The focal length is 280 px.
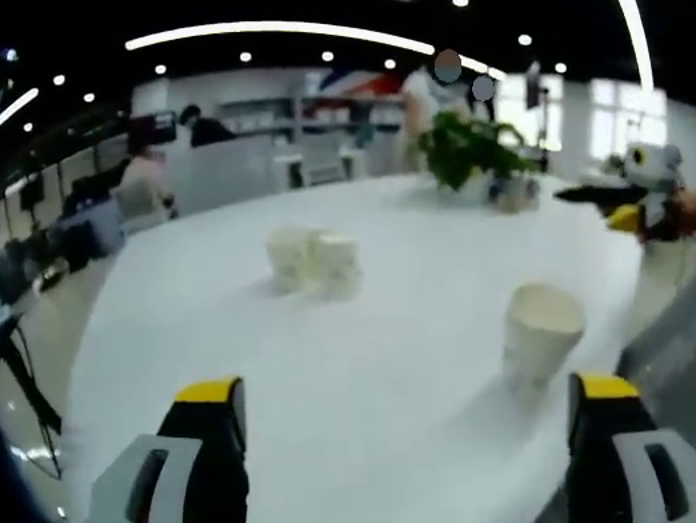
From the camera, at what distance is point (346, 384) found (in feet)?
0.857

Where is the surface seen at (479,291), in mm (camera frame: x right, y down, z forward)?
(192, 45, 386)

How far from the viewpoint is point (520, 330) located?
174 millimetres

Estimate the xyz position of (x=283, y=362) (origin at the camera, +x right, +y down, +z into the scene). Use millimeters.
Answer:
(-74, 110, 296)

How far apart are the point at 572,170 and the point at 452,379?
5.826 metres

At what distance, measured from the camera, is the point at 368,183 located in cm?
124.0

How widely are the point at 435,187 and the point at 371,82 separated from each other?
534.1 cm

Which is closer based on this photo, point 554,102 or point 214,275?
point 214,275

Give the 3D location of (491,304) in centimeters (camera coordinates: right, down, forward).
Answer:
(19.6, 6.1, 35.5)

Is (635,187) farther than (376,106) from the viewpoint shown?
No

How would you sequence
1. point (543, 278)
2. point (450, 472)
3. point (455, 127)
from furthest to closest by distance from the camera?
1. point (455, 127)
2. point (543, 278)
3. point (450, 472)

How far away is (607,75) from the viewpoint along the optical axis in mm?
2610

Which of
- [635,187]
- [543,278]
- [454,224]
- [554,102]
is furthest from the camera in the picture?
[554,102]

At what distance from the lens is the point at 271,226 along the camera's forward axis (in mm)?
749

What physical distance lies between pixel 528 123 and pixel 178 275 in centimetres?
612.9

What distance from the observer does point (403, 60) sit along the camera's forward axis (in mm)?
5178

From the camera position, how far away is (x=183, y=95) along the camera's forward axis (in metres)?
3.716

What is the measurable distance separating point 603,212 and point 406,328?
13.08 inches

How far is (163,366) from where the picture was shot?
0.285 meters

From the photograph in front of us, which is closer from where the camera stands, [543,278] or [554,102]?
[543,278]

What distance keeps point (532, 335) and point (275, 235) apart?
14.70 inches

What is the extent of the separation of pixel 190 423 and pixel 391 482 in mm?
166

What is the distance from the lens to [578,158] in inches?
148.71
